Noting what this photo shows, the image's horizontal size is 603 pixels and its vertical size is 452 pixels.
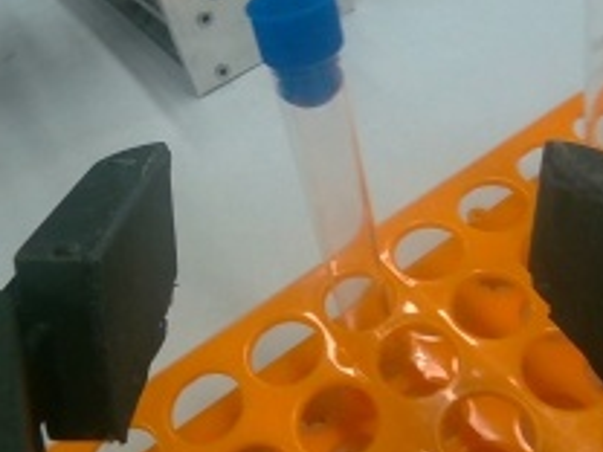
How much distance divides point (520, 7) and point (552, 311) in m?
0.26

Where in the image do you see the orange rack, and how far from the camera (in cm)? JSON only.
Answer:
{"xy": [421, 424], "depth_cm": 13.5}

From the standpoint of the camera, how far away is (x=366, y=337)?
0.15 meters

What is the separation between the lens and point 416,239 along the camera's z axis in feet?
0.58

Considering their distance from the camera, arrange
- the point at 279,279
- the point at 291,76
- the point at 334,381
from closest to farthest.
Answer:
the point at 291,76 → the point at 334,381 → the point at 279,279

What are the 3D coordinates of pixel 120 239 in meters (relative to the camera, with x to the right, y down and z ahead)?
(-0.023, 0.002, 0.079)

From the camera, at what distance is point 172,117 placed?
0.31m

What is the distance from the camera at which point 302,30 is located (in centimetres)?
10.7

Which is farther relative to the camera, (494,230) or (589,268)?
(494,230)

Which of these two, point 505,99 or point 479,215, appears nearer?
point 479,215

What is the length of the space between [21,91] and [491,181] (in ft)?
0.96

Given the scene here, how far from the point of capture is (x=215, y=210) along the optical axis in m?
0.26

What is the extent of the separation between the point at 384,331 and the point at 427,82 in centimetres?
16.9

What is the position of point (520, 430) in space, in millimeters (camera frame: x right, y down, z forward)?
(45, 42, 131)

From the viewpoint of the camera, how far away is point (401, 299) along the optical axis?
0.16 meters

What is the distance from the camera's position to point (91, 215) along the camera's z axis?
80 millimetres

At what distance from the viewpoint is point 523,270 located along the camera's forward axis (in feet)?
0.51

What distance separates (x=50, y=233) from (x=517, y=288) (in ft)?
0.37
